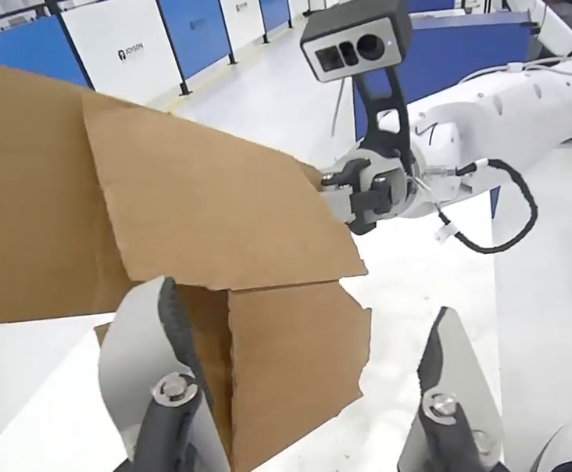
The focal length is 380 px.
Prompt: what depth is the spot at (293, 141) at
A) 307 centimeters
B) 216 centimeters
C) 436 centimeters
D) 152 centimeters
Response: A)

Prompt: Is the spot at (39, 330) less than 100 centimeters out from the lens?
A) No
B) Yes
Response: A)

Prompt: If I drew a straight line from the spot at (480, 355) to the spot at (420, 8), how long would it be?
A) 560 centimeters
B) 298 centimeters
Response: B)

Prompt: Compared with the spot at (480, 355), is the spot at (502, 325) closer to the camera?
A) Yes
B) No
Response: B)

Prompt: Which one is more distant from the lens: the spot at (69, 440) or the spot at (186, 54)?
A) the spot at (186, 54)
B) the spot at (69, 440)
Response: A)

